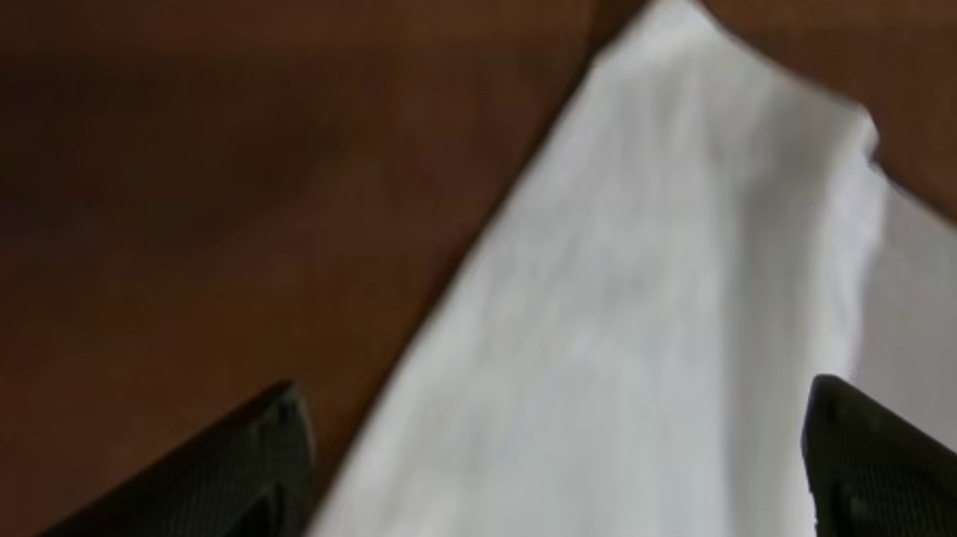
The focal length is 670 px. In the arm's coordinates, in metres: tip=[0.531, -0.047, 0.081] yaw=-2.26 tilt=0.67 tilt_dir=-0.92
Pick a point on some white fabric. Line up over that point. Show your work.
White fabric: at (705, 238)
Spot straight below the gripper: (498, 362)
Error right in the picture ≈ 0.060 m
Error up in the picture ≈ 0.036 m
Picture right, in the arm's axes = (cos(yaw), sin(yaw)) = (cos(-2.26), sin(-2.26)) = (-0.636, -0.772)
Picture up, in the arm's axes = (-sin(yaw), cos(yaw)) = (0.772, -0.636)
Move = error right · picture right + error up · picture up = 0.060 · (-0.636, -0.772) + 0.036 · (0.772, -0.636) = (-0.010, -0.069) m
New position = tip + move = (0.531, -0.047) + (-0.010, -0.069) = (0.521, -0.116) m
Length of the move = √((-0.010)² + (-0.069)²) = 0.070 m
Lined up before moving (within 0.02 m)? 0.070 ≥ 0.02, so no
